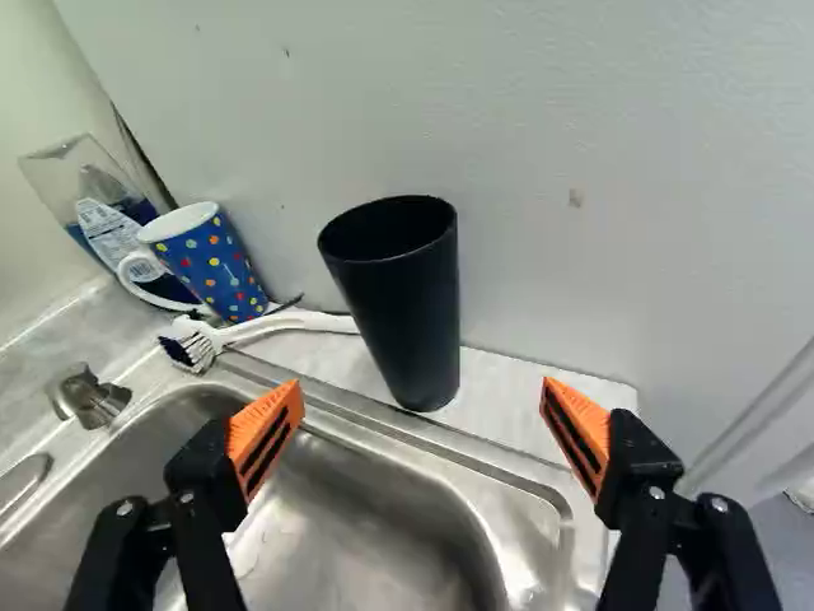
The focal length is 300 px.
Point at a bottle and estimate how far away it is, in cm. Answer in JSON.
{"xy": [111, 236], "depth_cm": 34.0}
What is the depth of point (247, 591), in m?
0.36
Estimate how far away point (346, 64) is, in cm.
19.7
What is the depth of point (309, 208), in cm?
30.0
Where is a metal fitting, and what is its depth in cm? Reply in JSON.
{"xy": [89, 393], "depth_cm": 31.6}
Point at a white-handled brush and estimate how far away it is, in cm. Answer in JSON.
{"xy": [282, 322], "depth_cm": 37.9}
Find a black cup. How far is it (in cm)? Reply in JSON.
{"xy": [408, 307], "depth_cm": 18.8}
